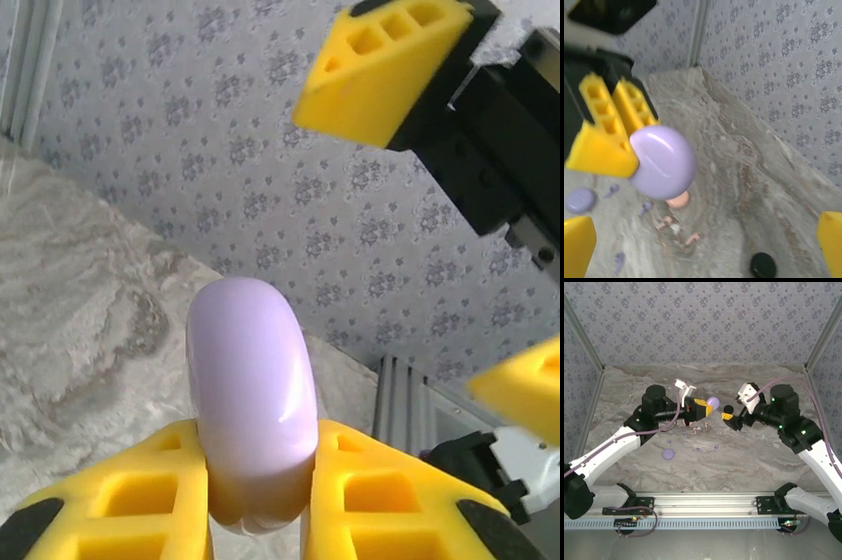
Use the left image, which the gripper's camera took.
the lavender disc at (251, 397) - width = 2 cm
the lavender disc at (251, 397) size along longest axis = 4 cm
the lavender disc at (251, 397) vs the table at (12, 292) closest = the lavender disc
